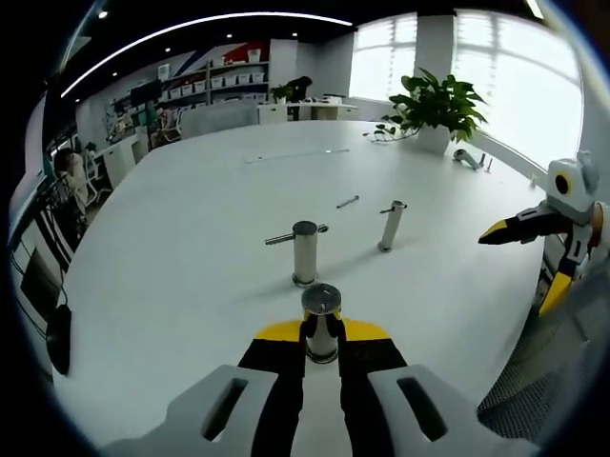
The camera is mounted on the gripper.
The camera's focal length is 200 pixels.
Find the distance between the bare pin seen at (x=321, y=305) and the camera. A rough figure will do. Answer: 0.10 meters
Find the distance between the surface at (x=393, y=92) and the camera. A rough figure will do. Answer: 2.47 meters
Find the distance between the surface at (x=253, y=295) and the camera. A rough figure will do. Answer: 0.18 meters
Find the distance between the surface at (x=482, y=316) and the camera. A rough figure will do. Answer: 0.15 meters
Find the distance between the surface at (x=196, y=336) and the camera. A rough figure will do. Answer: 0.14 meters
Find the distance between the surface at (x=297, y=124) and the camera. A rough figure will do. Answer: 0.90 meters
